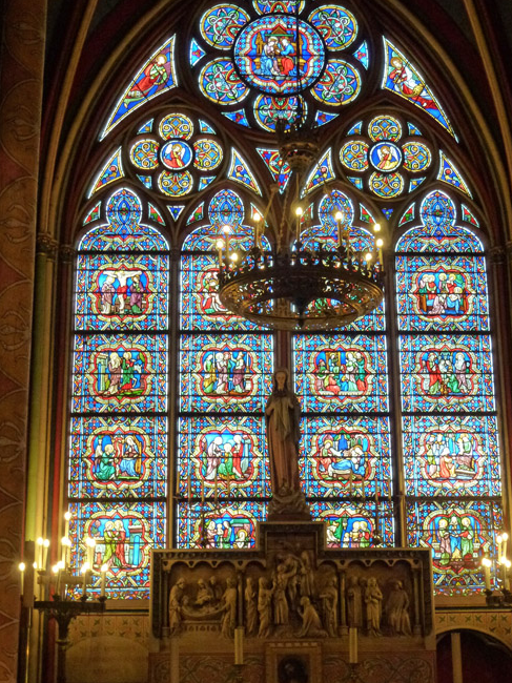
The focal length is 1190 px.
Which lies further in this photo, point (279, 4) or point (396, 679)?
point (279, 4)

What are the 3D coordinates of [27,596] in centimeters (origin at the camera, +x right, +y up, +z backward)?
(-281, -314, -1470)

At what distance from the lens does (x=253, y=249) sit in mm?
13167

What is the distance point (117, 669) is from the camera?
57.2 ft

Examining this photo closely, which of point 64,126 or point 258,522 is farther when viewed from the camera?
point 64,126

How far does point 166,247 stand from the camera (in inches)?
800

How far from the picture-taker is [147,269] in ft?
66.0

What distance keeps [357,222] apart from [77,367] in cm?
543

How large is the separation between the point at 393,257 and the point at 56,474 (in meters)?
6.72

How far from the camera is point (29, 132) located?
9577 millimetres

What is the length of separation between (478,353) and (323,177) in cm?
408

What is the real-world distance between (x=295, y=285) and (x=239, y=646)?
389 centimetres

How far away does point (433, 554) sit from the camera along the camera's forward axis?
1858 centimetres

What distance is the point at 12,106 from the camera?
9.63 meters

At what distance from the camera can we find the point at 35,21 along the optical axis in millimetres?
9845

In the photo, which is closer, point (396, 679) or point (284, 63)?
point (396, 679)

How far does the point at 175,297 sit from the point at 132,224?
1.59 metres

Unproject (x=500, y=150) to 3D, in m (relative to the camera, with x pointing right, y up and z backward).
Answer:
(4.14, 3.22, -20.19)

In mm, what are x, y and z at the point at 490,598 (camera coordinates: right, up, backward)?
(2718, -2980, -13840)

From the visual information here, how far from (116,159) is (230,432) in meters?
5.29

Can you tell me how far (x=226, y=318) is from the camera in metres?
19.9
